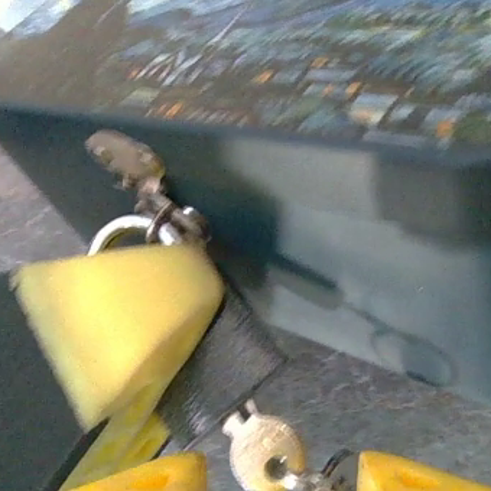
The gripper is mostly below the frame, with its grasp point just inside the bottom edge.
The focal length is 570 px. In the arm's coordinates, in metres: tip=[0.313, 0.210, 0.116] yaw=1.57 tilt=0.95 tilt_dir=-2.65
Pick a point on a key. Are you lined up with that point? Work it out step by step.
Key: at (262, 452)
Spot straight below the gripper: (464, 472)
Error right in the image ≈ -0.018 m
Error up in the image ≈ 0.005 m
Image right, in the arm's axes = (cos(yaw), sin(yaw)) = (cos(1.57), sin(1.57)) = (0.001, 1.000)
Image up, in the arm's axes = (-sin(yaw), cos(yaw)) = (-1.000, 0.001)
Move = error right * image right + error up * image up = -0.018 * (0.001, 1.000) + 0.005 * (-1.000, 0.001) = (-0.005, -0.018) m
Target = tip + move = (0.313, 0.210) + (-0.005, -0.018) = (0.308, 0.192) m
Length of the move = sqrt((-0.005)^2 + (-0.018)^2) = 0.019 m
Lined up (within 0.02 m)? 0.019 < 0.02, so yes
